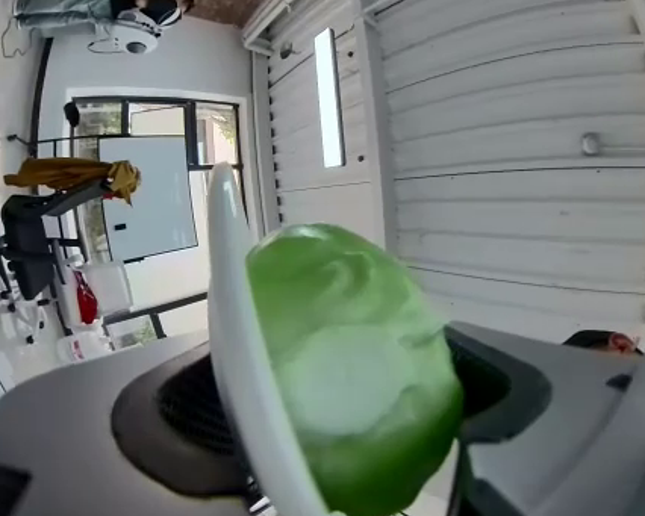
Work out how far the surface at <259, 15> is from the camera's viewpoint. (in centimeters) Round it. Maybe 179 cm.
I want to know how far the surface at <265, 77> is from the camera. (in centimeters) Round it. Around 252 cm.
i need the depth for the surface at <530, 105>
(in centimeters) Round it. Estimated at 84 cm.
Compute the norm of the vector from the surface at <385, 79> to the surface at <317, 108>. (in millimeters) 844 mm
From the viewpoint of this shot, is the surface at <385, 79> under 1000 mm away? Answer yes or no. no
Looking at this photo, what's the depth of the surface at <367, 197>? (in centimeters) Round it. The camera is 192 cm from the surface at <367, 197>.
